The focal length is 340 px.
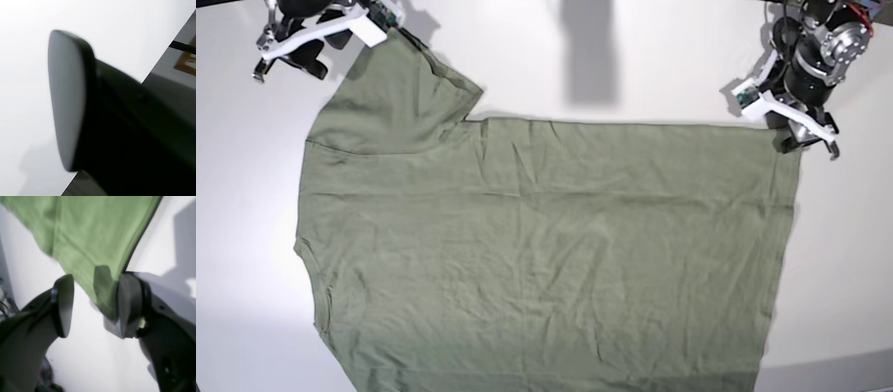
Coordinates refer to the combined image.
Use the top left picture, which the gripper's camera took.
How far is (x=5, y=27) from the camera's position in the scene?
29.3 centimetres

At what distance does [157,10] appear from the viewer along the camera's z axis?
2.015ft

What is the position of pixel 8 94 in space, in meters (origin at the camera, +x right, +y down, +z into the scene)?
(-0.093, -0.003, 0.348)

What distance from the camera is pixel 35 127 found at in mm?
438

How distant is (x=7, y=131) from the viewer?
1.258 feet

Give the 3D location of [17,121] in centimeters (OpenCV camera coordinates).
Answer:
(-9.3, 2.9, 39.0)

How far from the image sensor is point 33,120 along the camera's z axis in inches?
16.72

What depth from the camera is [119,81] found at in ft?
0.300

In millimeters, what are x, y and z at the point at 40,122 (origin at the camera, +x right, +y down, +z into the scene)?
(-75, 33, 446)

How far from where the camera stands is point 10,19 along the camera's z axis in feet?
0.964

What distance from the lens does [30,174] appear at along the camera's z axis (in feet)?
1.618

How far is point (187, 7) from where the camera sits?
0.767 m
